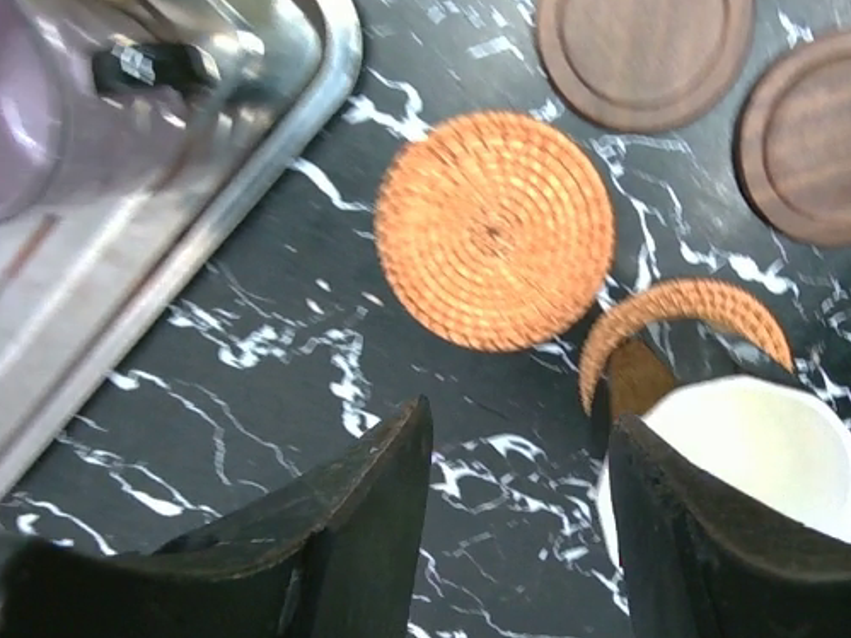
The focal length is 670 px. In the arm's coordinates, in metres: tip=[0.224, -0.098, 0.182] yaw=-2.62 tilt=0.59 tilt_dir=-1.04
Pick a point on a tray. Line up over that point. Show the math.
Tray: pixel (84, 273)
Going straight down, the gripper lands at: (526, 279)
Gap right in the image ≈ -0.212 m
Gap up in the image ≈ 0.000 m
Image right, in the arm's axes = (cos(yaw), sin(yaw)) = (cos(-2.62), sin(-2.62)) = (-0.867, -0.498)
Image up, in the arm's axes = (-sin(yaw), cos(yaw)) = (0.498, -0.867)
Move = gap right × image right + gap up × image up = -0.212 × (-0.867, -0.498) + 0.000 × (0.498, -0.867) = (0.184, 0.106) m
Target = tip + move = (0.224, -0.098) + (0.184, 0.106) = (0.408, 0.008) m
Length of the move = √(0.184² + 0.106²) = 0.212 m
Lined up already (within 0.02 m)? 0.212 ≥ 0.02, so no
